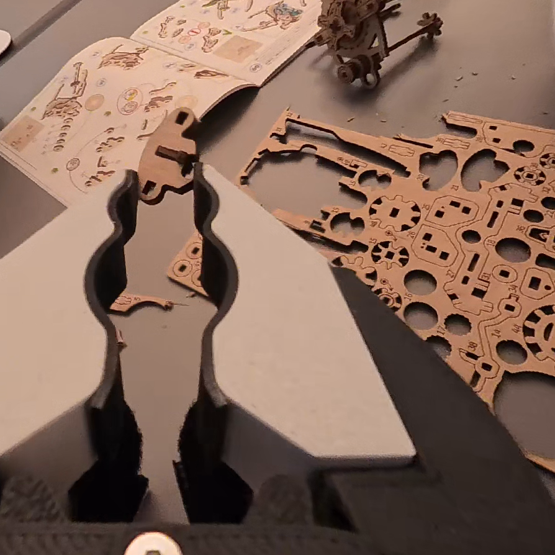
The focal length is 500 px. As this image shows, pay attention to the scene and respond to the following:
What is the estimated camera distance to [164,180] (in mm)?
140

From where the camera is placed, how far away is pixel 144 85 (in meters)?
0.32

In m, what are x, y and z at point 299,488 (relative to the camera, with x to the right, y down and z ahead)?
(0.001, 0.024, 0.065)

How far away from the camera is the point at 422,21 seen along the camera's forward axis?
33.7 cm

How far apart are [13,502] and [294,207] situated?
0.23 metres

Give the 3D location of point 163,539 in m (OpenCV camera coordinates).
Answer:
(-0.013, 0.027, 0.055)

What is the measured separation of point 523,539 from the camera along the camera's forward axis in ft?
0.22

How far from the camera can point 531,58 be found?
32.3cm

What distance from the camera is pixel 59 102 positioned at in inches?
12.96

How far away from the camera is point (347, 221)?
0.27m

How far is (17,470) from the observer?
62 mm

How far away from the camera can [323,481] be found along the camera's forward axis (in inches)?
2.71

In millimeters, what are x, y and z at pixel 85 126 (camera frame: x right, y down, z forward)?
(-132, -104, 313)
